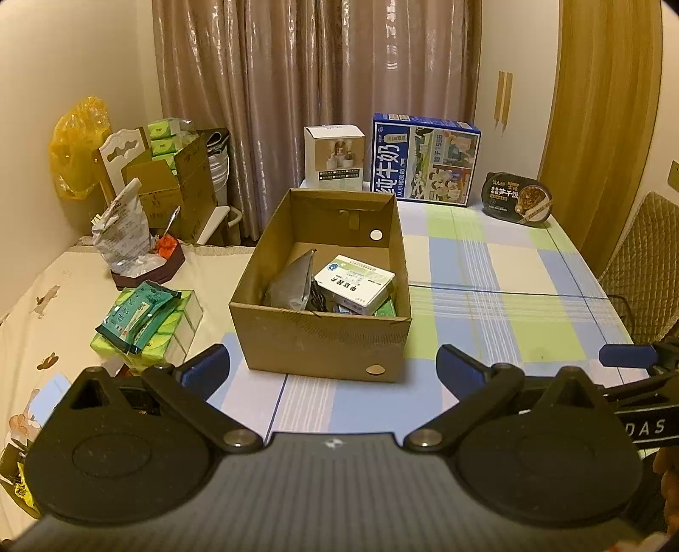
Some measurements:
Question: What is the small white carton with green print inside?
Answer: An open cardboard box

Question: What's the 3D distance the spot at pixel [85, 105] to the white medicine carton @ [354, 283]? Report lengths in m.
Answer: Around 1.480 m.

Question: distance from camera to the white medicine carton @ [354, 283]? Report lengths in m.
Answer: Around 0.477 m.

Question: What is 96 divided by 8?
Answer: 96 divided by 8 is 12.

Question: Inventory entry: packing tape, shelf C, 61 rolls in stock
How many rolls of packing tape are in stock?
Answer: 61 rolls

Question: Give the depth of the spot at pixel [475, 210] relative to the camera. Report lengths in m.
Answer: Around 0.828 m.

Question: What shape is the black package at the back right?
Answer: Oval

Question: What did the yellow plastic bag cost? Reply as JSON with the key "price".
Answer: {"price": "can't tell from the photo"}

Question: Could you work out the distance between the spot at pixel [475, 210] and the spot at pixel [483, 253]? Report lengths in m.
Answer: Around 0.210 m.

